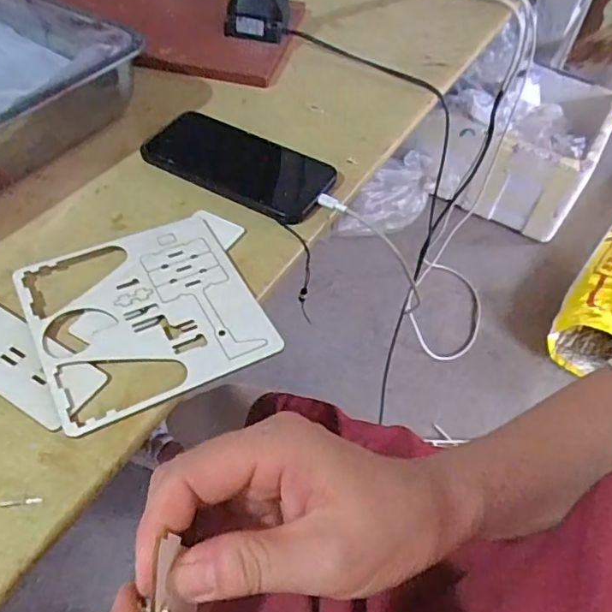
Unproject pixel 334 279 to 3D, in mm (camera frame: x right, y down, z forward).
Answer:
(73, -68, 1431)

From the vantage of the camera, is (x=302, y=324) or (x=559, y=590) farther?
(x=302, y=324)

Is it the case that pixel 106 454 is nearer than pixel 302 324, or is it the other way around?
pixel 106 454

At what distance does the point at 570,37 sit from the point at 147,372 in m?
2.21

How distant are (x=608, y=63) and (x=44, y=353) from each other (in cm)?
203.3

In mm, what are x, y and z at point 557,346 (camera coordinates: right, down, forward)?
(590, 95, 1306)

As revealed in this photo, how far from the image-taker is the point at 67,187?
46.7cm

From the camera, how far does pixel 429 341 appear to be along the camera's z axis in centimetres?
131.7

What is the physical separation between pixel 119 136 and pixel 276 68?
0.20 meters

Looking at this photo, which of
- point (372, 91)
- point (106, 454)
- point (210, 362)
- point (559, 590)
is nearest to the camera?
point (559, 590)

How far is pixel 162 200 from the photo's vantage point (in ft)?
1.49

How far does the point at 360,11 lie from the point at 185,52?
10.13 inches

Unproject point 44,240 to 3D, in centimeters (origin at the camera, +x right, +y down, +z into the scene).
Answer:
(-19.9, -4.9, 41.4)

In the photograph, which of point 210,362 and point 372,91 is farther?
point 372,91

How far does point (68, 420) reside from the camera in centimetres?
31.4

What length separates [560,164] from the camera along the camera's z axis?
144.3cm

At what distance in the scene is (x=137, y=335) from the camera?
357 millimetres

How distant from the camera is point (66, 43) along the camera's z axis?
1.736 ft

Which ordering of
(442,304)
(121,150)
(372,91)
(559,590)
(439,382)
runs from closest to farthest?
1. (559,590)
2. (121,150)
3. (372,91)
4. (439,382)
5. (442,304)

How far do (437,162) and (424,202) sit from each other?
0.11 metres

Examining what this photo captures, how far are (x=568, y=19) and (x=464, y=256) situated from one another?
1.10 m

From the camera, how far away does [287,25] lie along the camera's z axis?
632 millimetres

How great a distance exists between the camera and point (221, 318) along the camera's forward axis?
0.37 metres
